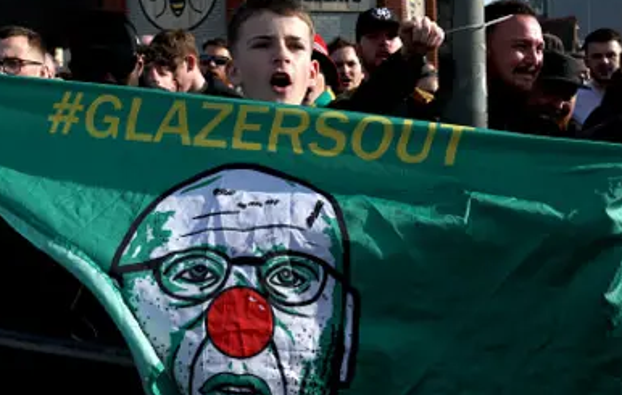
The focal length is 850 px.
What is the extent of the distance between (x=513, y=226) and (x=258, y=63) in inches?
44.9

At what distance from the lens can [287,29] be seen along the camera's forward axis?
283 cm

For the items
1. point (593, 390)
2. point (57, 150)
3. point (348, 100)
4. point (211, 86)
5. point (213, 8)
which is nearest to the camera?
point (593, 390)

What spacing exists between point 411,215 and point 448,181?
0.13m

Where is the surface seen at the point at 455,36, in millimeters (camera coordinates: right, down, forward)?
(409, -458, 2417)

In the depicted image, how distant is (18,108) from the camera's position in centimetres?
248

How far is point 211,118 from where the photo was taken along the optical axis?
2312 mm

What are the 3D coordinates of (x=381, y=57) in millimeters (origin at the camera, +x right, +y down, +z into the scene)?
(384, -771, 4665)

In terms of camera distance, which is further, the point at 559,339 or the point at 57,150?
the point at 57,150

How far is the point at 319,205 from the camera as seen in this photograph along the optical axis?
2141mm

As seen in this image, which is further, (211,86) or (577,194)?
(211,86)

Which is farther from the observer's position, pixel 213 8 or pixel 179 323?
pixel 213 8

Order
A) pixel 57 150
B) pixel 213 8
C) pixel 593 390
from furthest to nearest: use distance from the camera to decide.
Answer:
pixel 213 8 > pixel 57 150 > pixel 593 390

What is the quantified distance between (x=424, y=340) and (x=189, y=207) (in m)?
0.68

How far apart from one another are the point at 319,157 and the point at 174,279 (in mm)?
492

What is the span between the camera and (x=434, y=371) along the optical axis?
1993 millimetres

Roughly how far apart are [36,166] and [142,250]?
0.47 metres

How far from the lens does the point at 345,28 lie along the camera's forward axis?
1649 cm

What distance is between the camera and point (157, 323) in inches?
80.2

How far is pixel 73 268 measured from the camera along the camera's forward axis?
210cm

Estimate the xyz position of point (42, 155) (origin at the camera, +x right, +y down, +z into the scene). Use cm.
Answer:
(-76, -12, 237)

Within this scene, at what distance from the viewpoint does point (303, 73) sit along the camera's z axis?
2.86 m

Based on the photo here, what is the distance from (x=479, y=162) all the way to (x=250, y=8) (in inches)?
44.4
